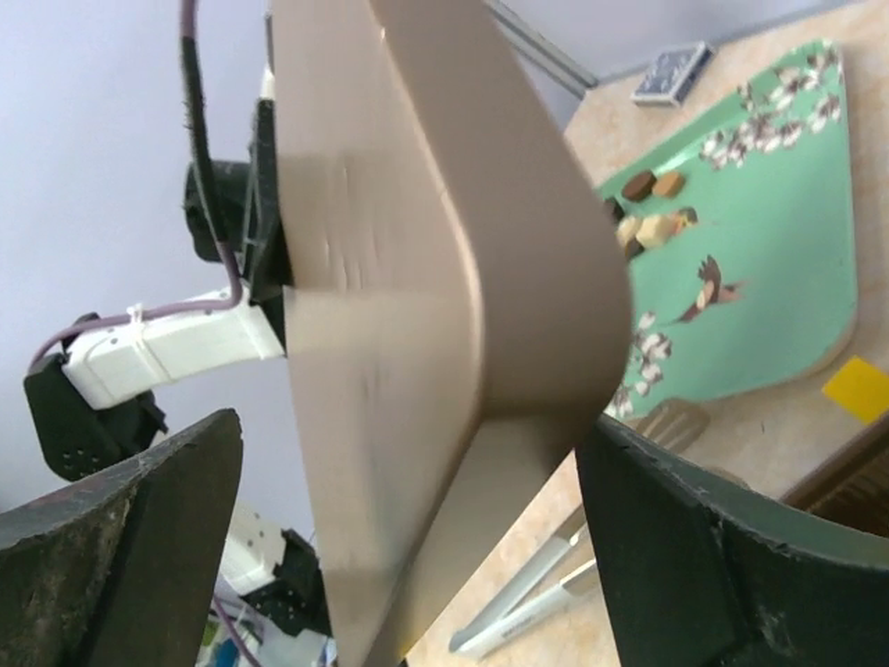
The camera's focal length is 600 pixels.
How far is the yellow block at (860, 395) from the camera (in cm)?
30.0
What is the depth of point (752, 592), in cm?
7.1
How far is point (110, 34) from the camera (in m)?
0.784
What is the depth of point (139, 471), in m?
0.098
